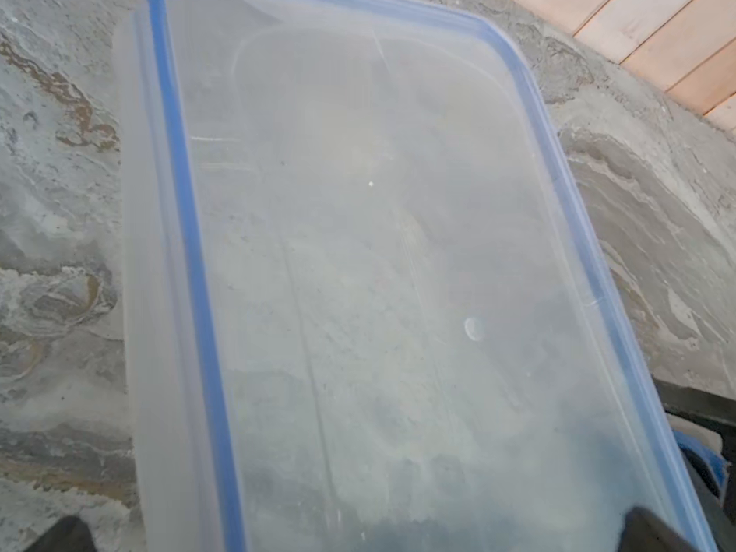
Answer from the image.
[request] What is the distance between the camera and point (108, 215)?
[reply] It's 0.194 metres away.
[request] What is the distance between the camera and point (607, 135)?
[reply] It's 0.399 metres away.
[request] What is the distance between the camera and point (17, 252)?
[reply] It's 0.175 metres away.
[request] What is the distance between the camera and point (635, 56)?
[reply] It's 0.496 metres away.
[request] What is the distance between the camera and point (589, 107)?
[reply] It's 0.400 metres away.
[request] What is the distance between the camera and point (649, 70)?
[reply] It's 0.510 metres away.
